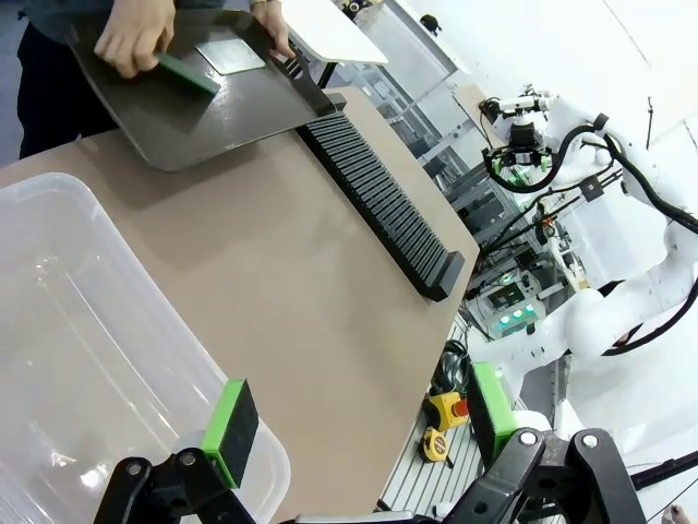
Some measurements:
(1) Which is the more distant of the spot at (651, 235) and the spot at (393, 194)?
Solution: the spot at (651, 235)
(2) Say whether the spot at (254, 57) sits closer to the lens than the spot at (537, 202) does.
Solution: yes
(3) What's the difference between how far the spot at (588, 81) is and how far the spot at (350, 352) is from the camera? Give it in mm.
Solution: ~2572mm
(4) The spot at (64, 462) — depth? Give it in mm.
Solution: ~246mm
(5) distance from the spot at (254, 57) to the spot at (350, 352)? Give it in mm.
Solution: ~503mm
(6) The spot at (537, 202) from the spot at (393, 194), distance? Give it in mm.
Solution: ~1955mm
